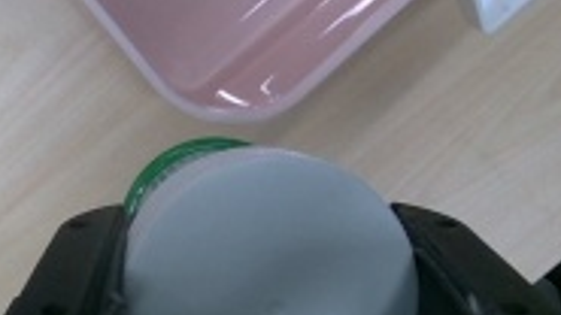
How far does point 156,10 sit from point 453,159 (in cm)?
15.3

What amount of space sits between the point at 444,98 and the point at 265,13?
92mm

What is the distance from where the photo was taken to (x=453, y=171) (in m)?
0.323

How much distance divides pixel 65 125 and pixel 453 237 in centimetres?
21.4

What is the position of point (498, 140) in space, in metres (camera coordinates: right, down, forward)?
(0.101, -0.007, 0.328)

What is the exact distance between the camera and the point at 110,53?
27.5cm

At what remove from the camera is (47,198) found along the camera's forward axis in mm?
274

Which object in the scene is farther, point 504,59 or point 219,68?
point 504,59

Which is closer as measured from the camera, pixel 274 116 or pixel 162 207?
pixel 162 207

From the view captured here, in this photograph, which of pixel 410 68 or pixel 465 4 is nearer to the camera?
pixel 465 4

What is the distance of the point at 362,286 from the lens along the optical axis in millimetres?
90

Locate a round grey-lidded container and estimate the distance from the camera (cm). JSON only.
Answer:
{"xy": [265, 298], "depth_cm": 8.7}

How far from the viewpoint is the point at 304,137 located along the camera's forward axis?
30.2cm

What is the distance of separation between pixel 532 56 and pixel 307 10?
0.110 m

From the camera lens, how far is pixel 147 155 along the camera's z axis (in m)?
0.284

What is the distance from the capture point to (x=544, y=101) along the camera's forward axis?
33.1 centimetres

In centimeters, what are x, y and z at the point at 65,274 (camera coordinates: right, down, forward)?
(-2.7, 1.5, 7.9)

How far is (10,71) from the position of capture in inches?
10.44
